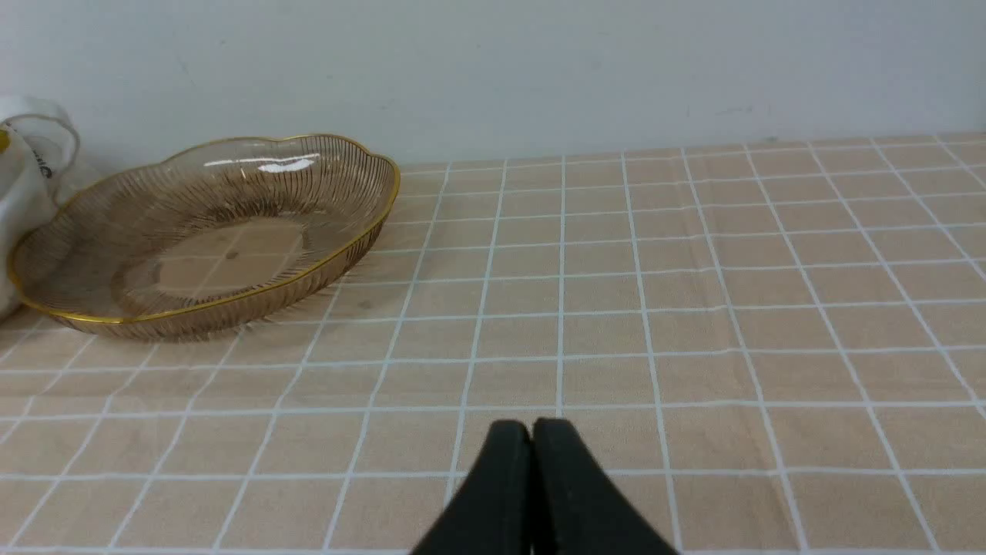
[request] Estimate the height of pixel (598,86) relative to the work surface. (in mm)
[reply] Approx. 55 mm
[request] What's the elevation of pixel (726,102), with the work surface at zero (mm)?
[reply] Approx. 36 mm
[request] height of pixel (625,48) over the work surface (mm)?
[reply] Approx. 84 mm
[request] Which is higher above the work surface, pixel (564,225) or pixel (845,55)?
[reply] Pixel (845,55)
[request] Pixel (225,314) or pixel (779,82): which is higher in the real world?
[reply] Pixel (779,82)
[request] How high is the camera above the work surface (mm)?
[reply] Approx. 253 mm
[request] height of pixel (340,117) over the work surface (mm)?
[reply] Approx. 40 mm
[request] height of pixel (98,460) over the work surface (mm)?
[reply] Approx. 0 mm
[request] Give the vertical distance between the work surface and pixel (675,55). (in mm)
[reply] Approx. 76 mm
